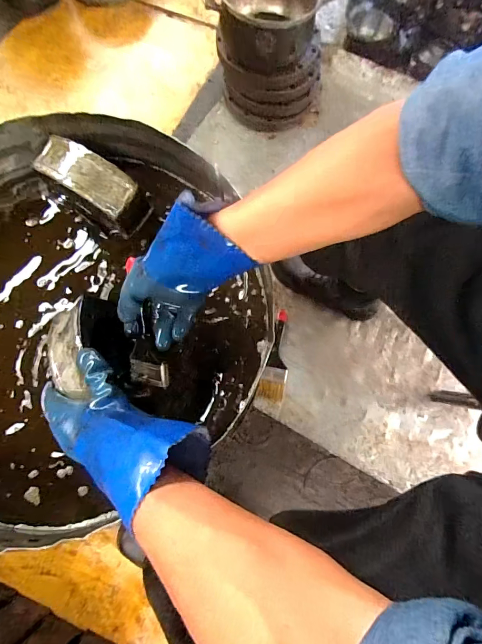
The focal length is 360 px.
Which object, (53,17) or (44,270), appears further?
(53,17)

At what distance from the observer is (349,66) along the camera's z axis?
108.3 cm

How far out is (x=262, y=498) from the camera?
0.75 metres

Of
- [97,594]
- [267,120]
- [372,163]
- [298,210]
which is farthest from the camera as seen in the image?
[267,120]

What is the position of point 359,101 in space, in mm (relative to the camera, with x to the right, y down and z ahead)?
(360, -667, 1080)

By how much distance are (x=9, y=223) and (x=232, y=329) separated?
1.350ft

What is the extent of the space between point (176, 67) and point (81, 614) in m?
1.50

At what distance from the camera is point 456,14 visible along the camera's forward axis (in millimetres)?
1077

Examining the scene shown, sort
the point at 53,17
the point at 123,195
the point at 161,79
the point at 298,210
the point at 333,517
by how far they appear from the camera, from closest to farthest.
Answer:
the point at 298,210, the point at 333,517, the point at 123,195, the point at 161,79, the point at 53,17

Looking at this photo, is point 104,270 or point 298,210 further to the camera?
point 104,270

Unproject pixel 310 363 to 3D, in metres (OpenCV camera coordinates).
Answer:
(0.158, 0.094, 0.813)

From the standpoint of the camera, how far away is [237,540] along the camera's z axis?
0.768ft

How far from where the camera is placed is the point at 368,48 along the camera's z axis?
1.17 meters

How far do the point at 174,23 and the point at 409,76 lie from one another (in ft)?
2.60

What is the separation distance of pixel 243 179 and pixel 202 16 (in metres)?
0.73

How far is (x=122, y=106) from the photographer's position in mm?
1105

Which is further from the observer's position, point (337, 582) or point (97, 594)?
point (97, 594)

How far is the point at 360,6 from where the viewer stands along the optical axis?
1.16 meters

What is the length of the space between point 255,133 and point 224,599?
3.566 ft

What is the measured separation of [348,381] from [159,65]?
1.14 m

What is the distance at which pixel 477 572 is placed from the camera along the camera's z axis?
28.4 cm

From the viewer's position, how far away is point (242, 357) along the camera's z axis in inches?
20.51

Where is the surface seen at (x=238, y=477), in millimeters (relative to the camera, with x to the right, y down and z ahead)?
(-5, 330, 756)
